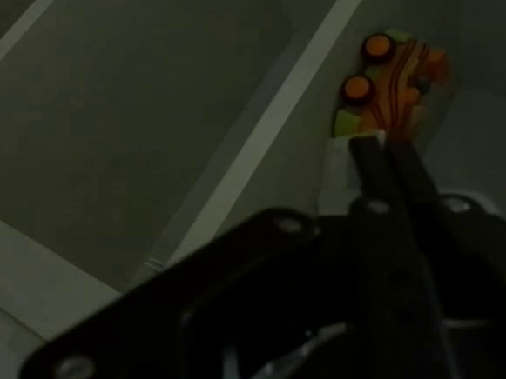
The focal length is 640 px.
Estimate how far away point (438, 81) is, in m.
0.582
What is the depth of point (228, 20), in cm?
87.6
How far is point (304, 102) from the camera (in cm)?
49.6
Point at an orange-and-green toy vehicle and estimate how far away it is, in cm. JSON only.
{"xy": [382, 93], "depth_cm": 54.4}
